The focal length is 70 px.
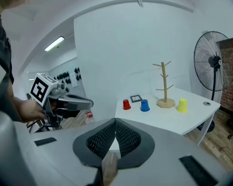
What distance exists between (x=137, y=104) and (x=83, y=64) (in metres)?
0.806

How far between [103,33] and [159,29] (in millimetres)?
739

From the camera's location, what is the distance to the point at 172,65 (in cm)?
67.4

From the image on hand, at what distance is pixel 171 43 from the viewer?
593mm

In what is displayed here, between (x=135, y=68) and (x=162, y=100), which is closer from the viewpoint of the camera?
(x=162, y=100)

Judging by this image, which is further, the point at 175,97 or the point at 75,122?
the point at 75,122

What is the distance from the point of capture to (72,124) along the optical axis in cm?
174.2

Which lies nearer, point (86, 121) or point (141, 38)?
point (141, 38)

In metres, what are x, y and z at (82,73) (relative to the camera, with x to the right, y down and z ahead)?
(-0.444, -0.254, 0.800)

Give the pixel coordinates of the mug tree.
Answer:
(165, 85)

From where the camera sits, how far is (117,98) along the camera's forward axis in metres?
0.848

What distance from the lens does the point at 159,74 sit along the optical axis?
0.723m

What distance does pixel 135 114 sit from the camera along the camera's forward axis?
491 millimetres

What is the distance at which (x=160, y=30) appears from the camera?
1.850 feet

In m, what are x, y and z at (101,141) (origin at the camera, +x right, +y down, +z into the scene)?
(-0.020, 0.064, 0.078)

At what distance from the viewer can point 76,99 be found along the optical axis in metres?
0.174

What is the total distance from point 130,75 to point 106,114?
608 millimetres

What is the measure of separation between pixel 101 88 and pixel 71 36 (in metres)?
2.703
